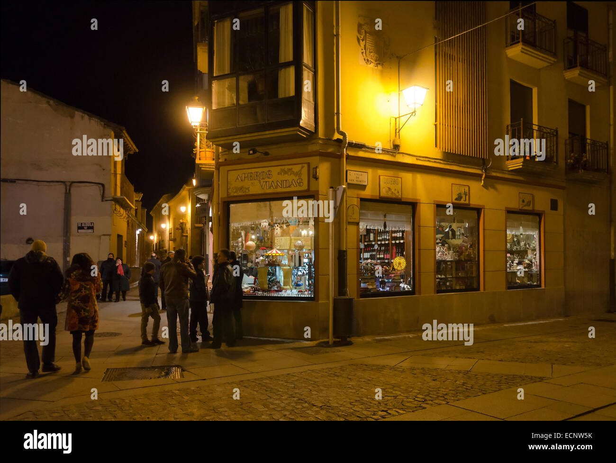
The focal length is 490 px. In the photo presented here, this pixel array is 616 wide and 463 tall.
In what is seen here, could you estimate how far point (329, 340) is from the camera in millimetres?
10156

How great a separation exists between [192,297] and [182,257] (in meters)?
1.15

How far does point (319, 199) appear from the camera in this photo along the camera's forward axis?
10.5m

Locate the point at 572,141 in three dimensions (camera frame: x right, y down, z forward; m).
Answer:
(8.57, -2.90, 15.98)

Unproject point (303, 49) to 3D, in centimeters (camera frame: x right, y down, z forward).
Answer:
(-10, -381, 1034)

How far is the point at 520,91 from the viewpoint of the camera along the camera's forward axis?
14.9m

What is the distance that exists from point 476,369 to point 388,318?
3724mm

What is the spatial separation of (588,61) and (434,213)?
8.74 meters

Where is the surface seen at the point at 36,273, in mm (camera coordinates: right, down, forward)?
(-3991, 619, 7238)

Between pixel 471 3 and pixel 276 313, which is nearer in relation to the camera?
pixel 276 313

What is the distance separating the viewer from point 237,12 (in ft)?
36.3

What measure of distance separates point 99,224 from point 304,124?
17.1 metres

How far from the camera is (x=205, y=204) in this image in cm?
2125

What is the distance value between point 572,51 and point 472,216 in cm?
757

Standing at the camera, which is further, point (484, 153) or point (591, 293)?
point (591, 293)

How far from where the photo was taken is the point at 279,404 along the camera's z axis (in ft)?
19.2

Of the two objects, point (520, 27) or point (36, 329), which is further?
point (520, 27)

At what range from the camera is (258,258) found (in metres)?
11.2

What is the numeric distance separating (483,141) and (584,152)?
521 centimetres

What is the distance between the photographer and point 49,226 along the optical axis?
2328cm

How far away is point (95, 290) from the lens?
7523mm

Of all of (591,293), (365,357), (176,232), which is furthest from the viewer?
(176,232)

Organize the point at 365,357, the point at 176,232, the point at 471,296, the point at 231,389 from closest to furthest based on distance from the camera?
the point at 231,389 < the point at 365,357 < the point at 471,296 < the point at 176,232
